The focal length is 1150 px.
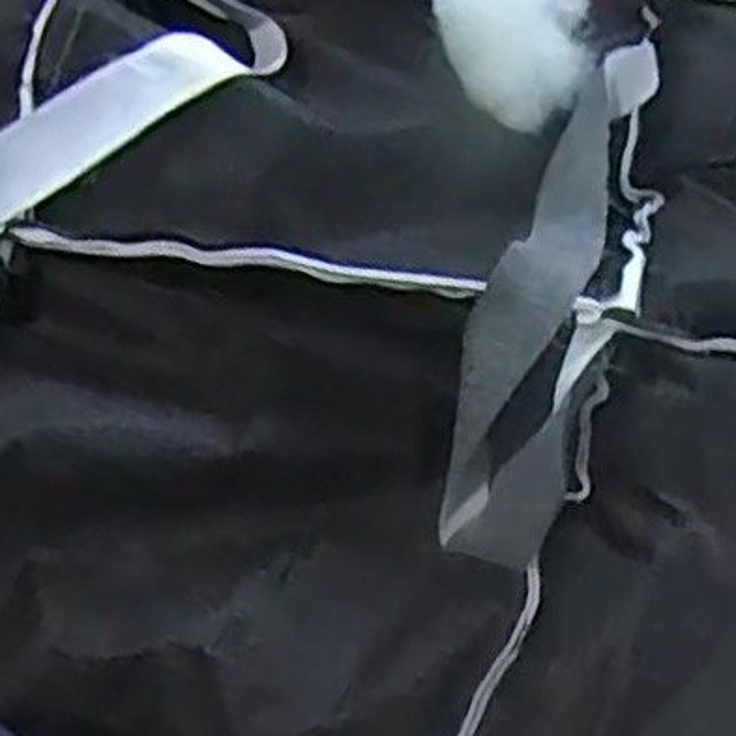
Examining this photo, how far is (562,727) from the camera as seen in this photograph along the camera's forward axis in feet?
1.420

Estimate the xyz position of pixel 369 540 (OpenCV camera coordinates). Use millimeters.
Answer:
(1, 75, 498)

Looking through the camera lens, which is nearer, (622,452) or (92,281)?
(622,452)

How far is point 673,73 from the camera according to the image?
600mm

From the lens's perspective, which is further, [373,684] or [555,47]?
[555,47]

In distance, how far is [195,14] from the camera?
0.655 m

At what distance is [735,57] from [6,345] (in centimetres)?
38.7

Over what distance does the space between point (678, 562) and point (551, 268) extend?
0.439ft

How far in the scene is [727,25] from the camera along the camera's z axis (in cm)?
60.5

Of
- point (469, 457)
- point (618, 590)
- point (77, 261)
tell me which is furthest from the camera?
point (77, 261)

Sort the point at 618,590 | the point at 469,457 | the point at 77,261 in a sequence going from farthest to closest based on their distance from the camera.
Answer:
the point at 77,261
the point at 469,457
the point at 618,590

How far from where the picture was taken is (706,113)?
58.0cm

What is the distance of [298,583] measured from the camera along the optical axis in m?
0.501

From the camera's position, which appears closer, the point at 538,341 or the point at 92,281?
the point at 538,341

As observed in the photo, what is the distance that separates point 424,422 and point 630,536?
104 mm

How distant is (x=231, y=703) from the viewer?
486 millimetres

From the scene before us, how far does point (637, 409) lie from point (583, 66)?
0.214m

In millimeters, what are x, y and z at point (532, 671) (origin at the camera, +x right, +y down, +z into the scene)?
(65, 121, 447)

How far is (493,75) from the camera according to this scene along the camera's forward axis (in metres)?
0.594

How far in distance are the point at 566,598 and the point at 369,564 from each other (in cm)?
9.0

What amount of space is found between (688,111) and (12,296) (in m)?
0.345

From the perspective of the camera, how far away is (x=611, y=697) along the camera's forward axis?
427 millimetres

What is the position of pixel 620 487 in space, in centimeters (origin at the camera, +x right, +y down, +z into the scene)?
(10.2, 4.8, 45.8)
